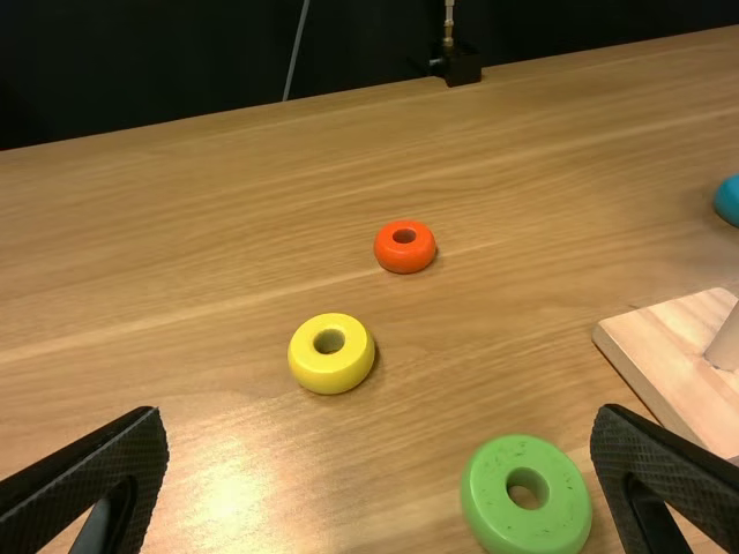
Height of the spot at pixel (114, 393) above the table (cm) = 0
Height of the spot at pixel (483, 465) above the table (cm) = 2
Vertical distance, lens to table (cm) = 21
